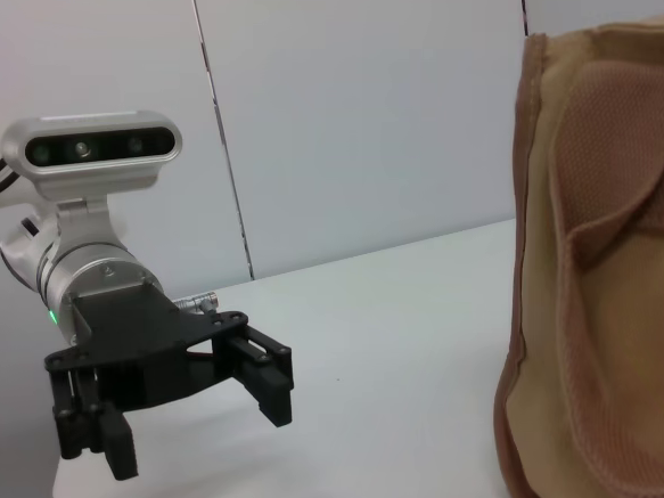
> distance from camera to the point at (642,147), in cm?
24.4
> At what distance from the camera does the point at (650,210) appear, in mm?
246
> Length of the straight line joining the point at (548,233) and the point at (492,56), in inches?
25.6
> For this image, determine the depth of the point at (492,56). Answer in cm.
86.2
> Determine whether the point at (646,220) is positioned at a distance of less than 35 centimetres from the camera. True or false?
true
